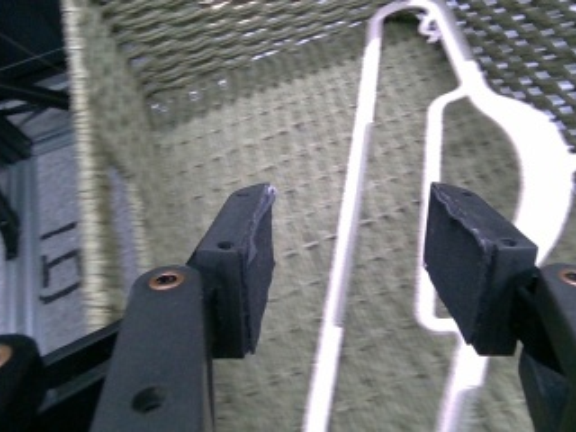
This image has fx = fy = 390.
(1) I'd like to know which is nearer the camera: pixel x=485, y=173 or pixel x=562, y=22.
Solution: pixel x=562, y=22
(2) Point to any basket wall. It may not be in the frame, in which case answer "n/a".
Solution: x=92, y=135
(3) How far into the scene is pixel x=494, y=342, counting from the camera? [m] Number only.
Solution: 0.080
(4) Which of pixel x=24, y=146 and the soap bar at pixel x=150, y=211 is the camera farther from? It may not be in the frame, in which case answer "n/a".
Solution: n/a
